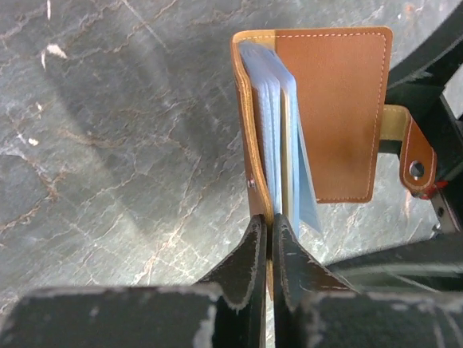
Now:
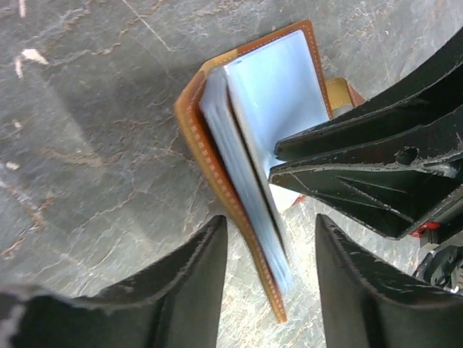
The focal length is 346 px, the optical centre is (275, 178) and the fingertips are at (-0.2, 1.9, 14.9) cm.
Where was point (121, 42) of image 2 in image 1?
[128, 43]
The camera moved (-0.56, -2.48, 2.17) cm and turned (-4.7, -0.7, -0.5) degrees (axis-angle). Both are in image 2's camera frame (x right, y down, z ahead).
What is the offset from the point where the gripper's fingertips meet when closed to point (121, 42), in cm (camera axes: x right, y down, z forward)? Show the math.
Match in image 1: (128, 43)
Lens distortion: small
Corrected for the turn = (128, 43) rotated by (4.7, 0.7, 0.5) degrees = (129, 9)
Disparity in y = 9 − 42 = -33 px
Pixels from centre = 9 − 178 = -169 px
Depth = (focal length × move down − pixels from centre × move ahead) ÷ disparity = (346 × (-2.48) − (-169) × 2.17) ÷ (-33) = (-858.08 − (-366.73)) ÷ (-33) = -491.35 ÷ (-33) = 14.9 cm
Right of the camera = (x − centre x) × depth ÷ focal length = (121 − 275) × 14.9 ÷ 346 = -6.6 cm
Down from the camera = (y − centre y) × depth ÷ focal length = (42 − 178) × 14.9 ÷ 346 = -5.9 cm
Offset = (right, down, depth) − fingertips = (-6.6, -5.9, 14.9) − (-0.2, 1.9, 14.9) = (-6.4, -7.8, 0.0) cm
Between the fingers? no
